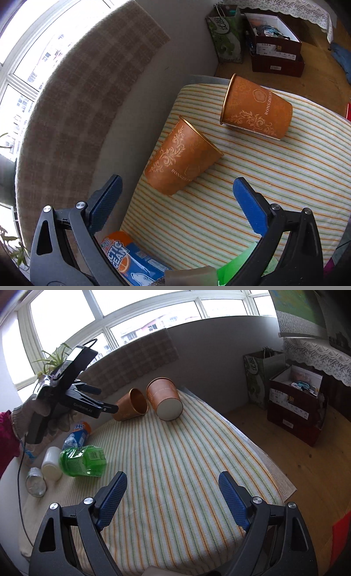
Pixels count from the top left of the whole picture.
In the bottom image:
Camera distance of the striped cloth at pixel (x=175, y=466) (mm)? 178 mm
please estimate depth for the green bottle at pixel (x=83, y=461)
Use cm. 18.7 cm
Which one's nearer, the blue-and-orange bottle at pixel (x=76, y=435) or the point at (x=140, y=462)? the point at (x=140, y=462)
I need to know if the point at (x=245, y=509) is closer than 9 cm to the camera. yes
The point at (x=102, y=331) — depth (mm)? 723 mm
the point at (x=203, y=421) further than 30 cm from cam no
